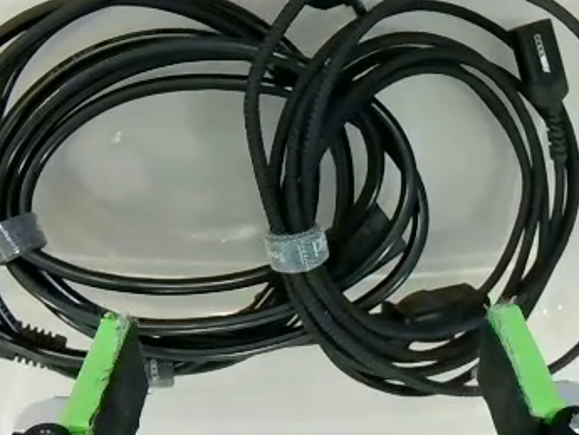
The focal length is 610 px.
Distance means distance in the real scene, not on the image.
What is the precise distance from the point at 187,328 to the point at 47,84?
0.10 meters

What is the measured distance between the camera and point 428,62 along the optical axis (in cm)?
20.7

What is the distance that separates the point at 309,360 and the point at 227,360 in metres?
0.08

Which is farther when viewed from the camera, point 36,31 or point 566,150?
point 566,150

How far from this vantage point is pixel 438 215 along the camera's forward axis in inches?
10.14

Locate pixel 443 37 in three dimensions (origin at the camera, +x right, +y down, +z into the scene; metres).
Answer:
(0.055, -0.064, 0.205)

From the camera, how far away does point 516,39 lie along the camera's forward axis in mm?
213

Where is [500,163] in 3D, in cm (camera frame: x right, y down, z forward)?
(9.1, -2.2, 25.1)

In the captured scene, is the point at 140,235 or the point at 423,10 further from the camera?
the point at 140,235

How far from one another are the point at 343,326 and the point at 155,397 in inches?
5.39

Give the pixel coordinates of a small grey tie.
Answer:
(296,249)

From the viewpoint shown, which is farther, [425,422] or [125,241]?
[425,422]

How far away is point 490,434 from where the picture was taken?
310mm

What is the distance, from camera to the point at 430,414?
30.2cm

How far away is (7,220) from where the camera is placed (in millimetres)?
196

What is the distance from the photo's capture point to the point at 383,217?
221 mm

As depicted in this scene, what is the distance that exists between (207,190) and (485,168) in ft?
0.39

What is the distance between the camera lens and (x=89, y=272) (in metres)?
0.21
